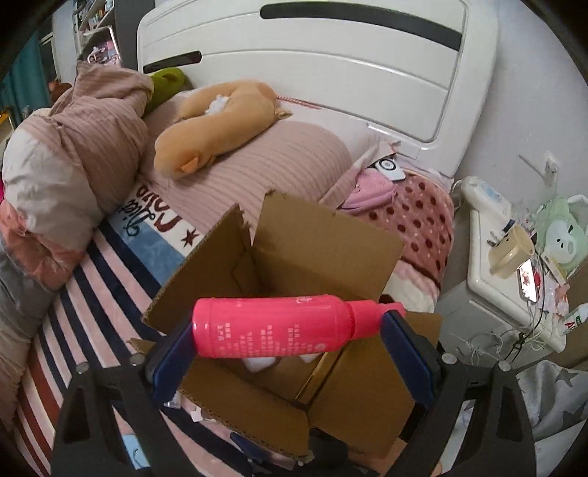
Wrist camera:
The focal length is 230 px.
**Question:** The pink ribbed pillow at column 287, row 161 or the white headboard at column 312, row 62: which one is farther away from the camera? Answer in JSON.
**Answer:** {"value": "white headboard"}

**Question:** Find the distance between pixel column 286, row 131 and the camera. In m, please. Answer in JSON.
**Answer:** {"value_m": 0.411}

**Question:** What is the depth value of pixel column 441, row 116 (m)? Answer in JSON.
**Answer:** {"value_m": 0.373}

